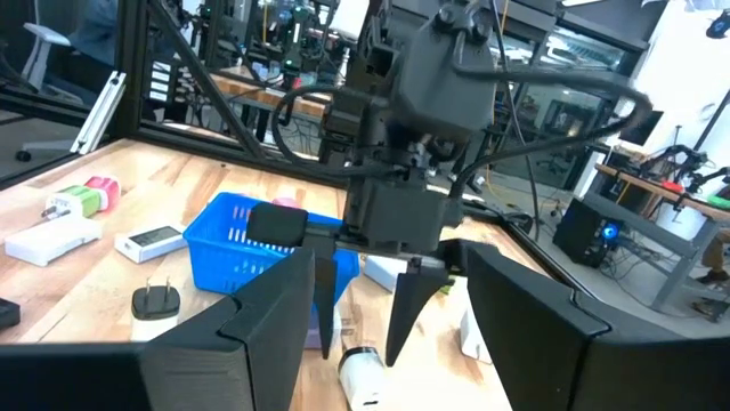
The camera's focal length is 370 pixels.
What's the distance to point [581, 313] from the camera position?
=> approximately 6.5cm
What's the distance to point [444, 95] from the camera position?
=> approximately 20.0cm
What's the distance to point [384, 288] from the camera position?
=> approximately 42.5cm
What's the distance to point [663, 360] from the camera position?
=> approximately 4.5cm
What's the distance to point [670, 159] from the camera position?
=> approximately 330.3cm
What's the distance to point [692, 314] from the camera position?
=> approximately 279.7cm
